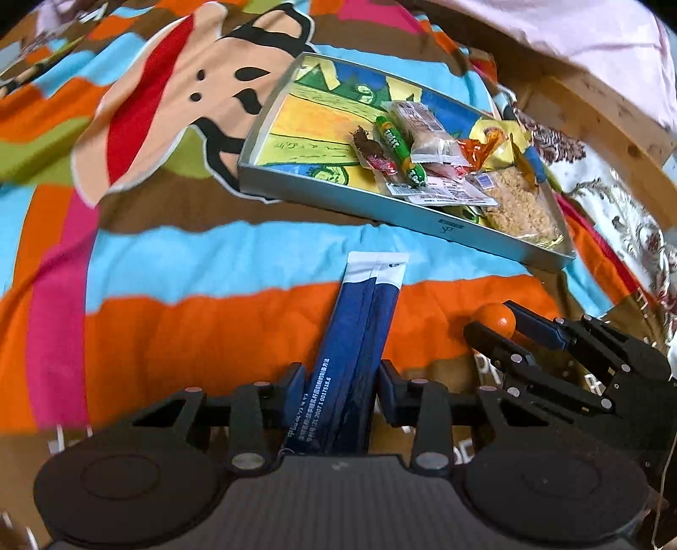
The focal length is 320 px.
1. How distant is the spot at pixel (301, 31) from the spot at pixel (109, 388)? Report lengths in centimetres. Digits only.
47.7
2. Report the depth value at the spot at pixel (314, 89). Report lengths in centimetres. Digits only.
34.1
3. Distance, the spot at pixel (314, 89) to the spot at pixel (211, 313)? Report lengths in centimetres. Digits only.
32.1
